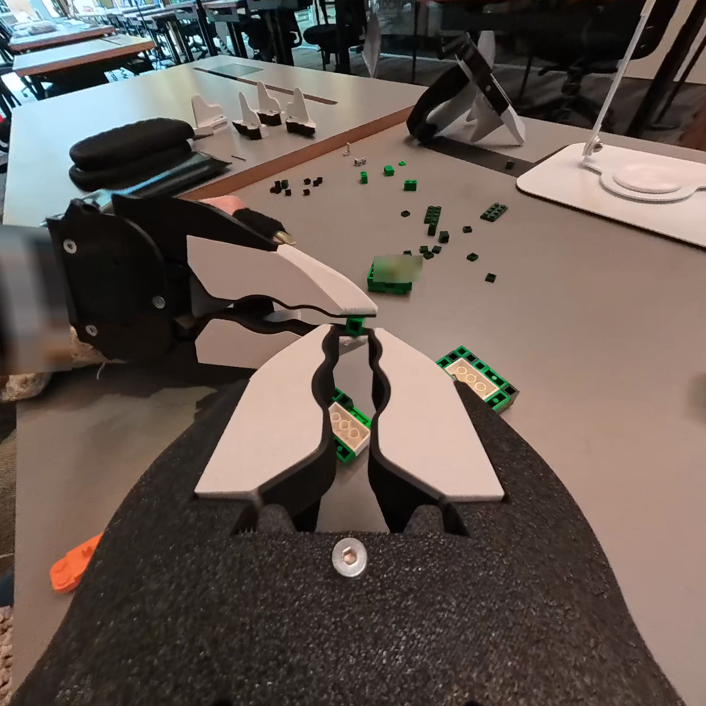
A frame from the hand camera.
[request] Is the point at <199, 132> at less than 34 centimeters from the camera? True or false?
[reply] false
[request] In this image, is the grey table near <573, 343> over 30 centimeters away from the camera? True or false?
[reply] false
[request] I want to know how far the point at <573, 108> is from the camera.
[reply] 190.7 centimeters
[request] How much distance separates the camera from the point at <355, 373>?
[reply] 22.6 centimeters
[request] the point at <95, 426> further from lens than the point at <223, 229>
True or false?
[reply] true
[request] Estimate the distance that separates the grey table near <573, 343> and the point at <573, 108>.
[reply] 262.1 centimeters
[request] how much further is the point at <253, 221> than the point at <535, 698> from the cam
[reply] 10.7 centimeters
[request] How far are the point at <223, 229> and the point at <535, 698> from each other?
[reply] 15.6 centimeters
